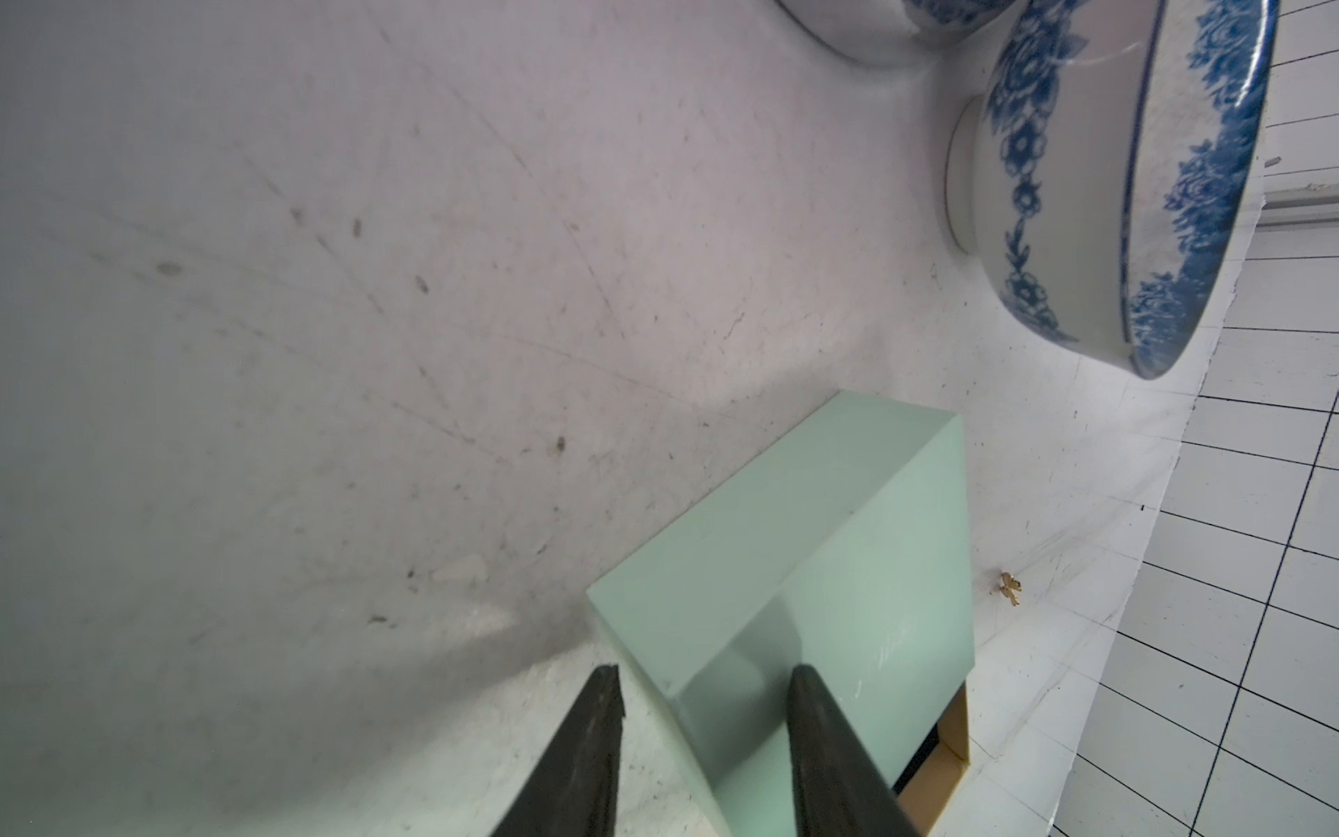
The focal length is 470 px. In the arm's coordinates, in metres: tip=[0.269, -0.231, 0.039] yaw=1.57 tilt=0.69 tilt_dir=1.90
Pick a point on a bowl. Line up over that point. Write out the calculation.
Bowl: pixel (1104, 144)
Spot straight below the gripper: (682, 682)
Error right in the image ~ 0.084 m
Error up in the image ~ 0.098 m
Image right, in the arm's axes = (cos(yaw), sin(yaw)) = (cos(1.57), sin(1.57)) = (0.001, 1.000)
Image up, in the arm's axes = (-sin(yaw), cos(yaw)) = (-1.000, 0.001)
Move = error right * image right + error up * image up = 0.084 * (0.001, 1.000) + 0.098 * (-1.000, 0.001) = (-0.098, 0.084) m
Goal = tip + move = (0.269, -0.231) + (-0.098, 0.084) = (0.171, -0.147) m
Distance to move = sqrt((-0.098)**2 + 0.084**2) = 0.129 m
Lined up already (within 0.02 m)? 0.129 >= 0.02, so no
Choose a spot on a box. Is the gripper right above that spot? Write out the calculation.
Box: pixel (816, 565)
Spot straight below the gripper: (682, 682)
Error right in the image ~ 0.021 m
Error up in the image ~ 0.024 m
Image right, in the arm's axes = (cos(yaw), sin(yaw)) = (cos(1.57), sin(1.57)) = (0.001, 1.000)
Image up, in the arm's axes = (-sin(yaw), cos(yaw)) = (-1.000, 0.001)
Move = error right * image right + error up * image up = 0.021 * (0.001, 1.000) + 0.024 * (-1.000, 0.001) = (-0.024, 0.021) m
Goal = tip + move = (0.269, -0.231) + (-0.024, 0.021) = (0.245, -0.210) m
Distance to move = sqrt((-0.024)**2 + 0.021**2) = 0.032 m
Lined up (within 0.02 m)? 0.032 >= 0.02, so no
